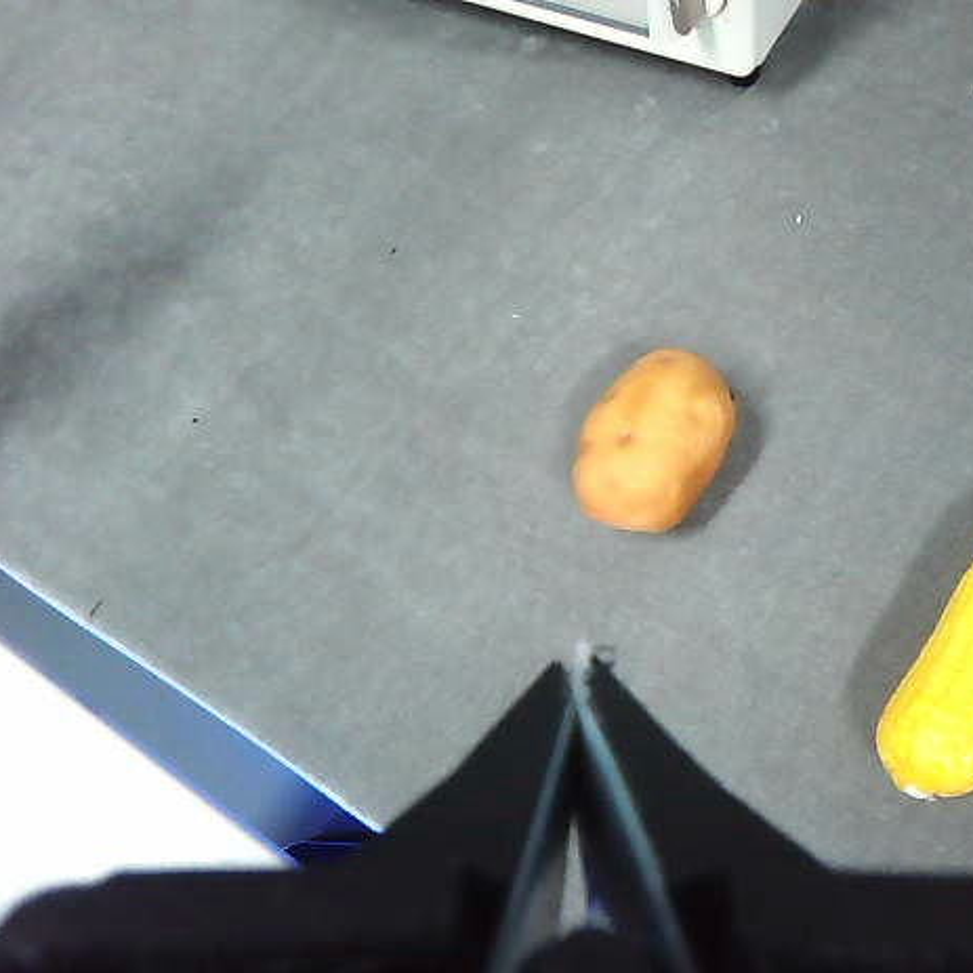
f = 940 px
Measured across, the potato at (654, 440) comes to 0.061 m.
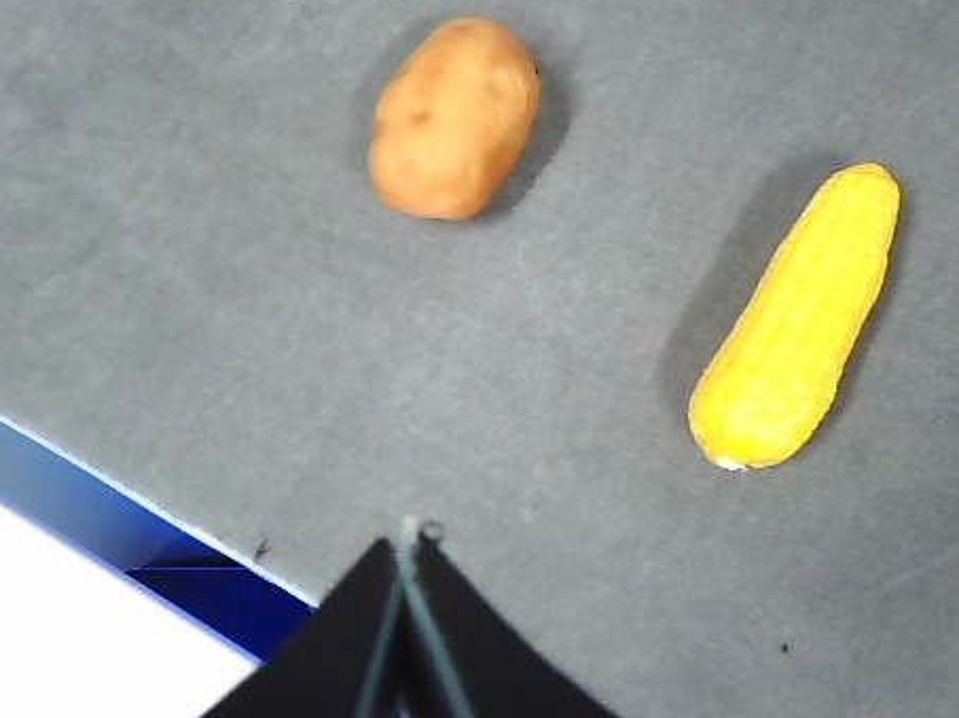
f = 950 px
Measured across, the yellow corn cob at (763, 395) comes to 0.040 m.
